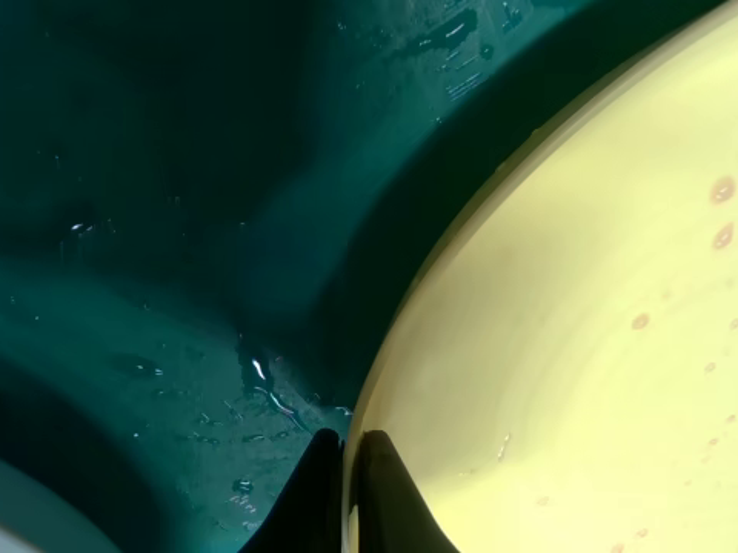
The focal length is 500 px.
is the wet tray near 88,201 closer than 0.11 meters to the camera yes
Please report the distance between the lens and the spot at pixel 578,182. Depth: 8.8 centimeters.
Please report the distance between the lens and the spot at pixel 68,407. Depth: 9.6 centimeters.
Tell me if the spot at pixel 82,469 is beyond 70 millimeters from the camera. yes
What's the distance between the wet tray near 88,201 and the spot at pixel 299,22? Estimated: 4.3 centimeters.
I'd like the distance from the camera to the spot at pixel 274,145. The depth is 7.7 centimeters.
